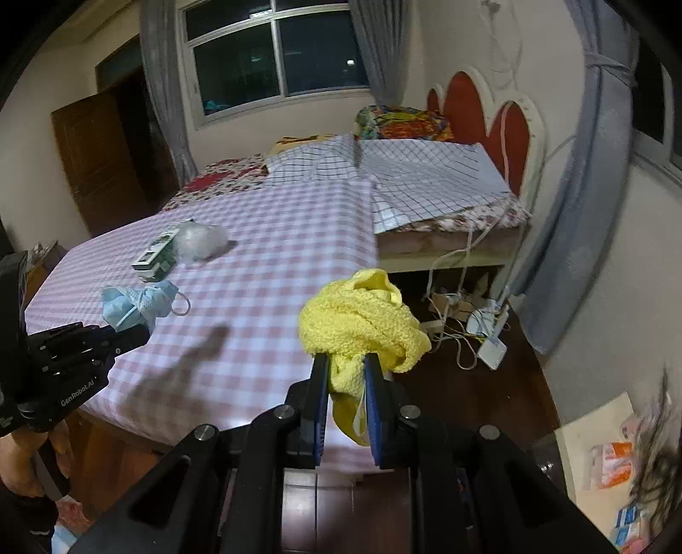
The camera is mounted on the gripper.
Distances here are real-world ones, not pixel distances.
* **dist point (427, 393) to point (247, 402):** 2.9ft.
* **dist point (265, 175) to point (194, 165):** 4.5ft.
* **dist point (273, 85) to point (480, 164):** 6.2ft.
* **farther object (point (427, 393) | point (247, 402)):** Point (427, 393).
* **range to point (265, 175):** 4.5ft.
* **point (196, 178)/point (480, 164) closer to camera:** Point (480, 164).
